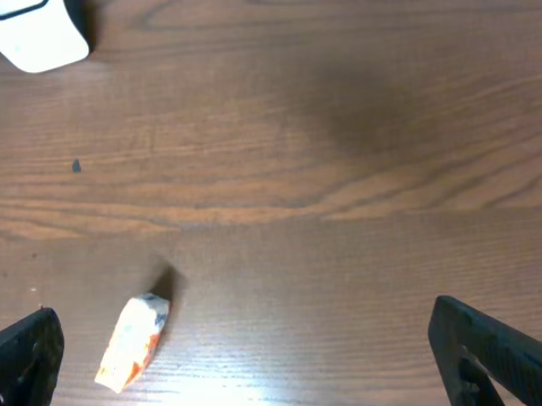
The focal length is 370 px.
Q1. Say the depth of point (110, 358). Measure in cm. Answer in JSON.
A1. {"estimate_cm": 29.2}

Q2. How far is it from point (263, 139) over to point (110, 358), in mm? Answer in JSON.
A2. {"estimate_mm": 245}

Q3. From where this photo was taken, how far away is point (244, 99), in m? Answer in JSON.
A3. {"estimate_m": 0.383}

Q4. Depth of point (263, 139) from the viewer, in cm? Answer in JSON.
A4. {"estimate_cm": 37.4}

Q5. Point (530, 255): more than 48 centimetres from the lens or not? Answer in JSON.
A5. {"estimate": false}

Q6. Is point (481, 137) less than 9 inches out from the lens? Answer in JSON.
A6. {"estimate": false}

